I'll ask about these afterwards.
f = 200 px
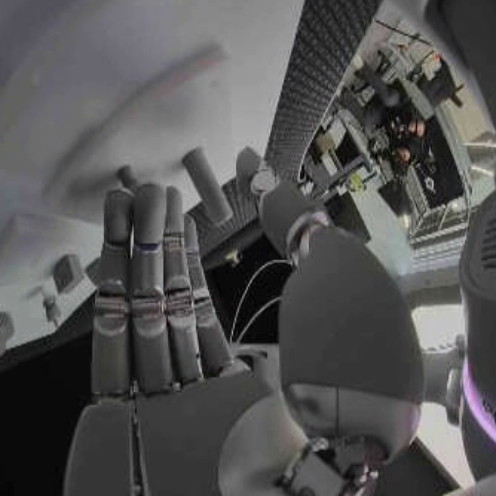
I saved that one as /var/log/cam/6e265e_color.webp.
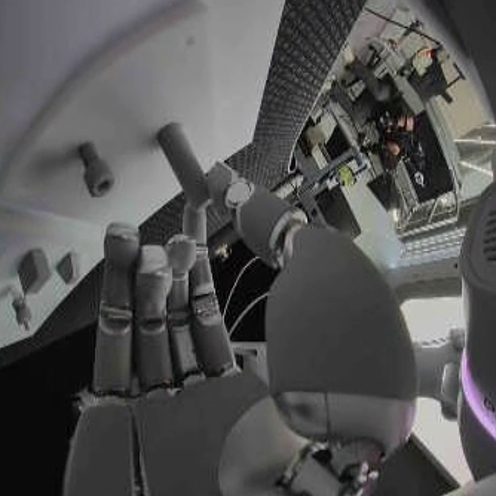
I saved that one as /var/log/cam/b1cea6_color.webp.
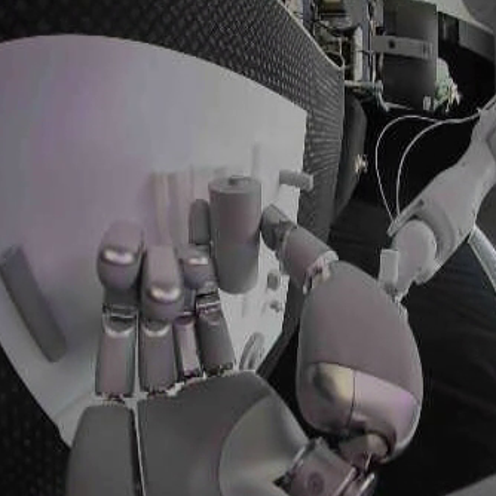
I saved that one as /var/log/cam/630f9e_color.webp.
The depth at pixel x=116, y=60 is 7.4cm.
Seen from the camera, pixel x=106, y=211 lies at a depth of 9.1cm.
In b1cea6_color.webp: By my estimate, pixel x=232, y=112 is 14.0cm from the camera.
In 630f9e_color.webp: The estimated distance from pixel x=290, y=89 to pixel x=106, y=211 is 25.1cm.
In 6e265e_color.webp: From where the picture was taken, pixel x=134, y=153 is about 9.0cm away.
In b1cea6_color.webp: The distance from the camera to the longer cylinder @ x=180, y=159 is 10.0cm.
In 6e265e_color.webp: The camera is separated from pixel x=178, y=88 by 7.9cm.
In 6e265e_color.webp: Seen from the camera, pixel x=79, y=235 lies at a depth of 10.8cm.
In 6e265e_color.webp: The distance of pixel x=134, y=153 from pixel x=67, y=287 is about 9.5cm.
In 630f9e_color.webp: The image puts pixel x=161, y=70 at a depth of 9.6cm.
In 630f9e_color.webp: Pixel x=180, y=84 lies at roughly 11.0cm from the camera.
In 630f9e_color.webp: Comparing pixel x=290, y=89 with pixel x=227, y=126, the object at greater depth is pixel x=290, y=89.
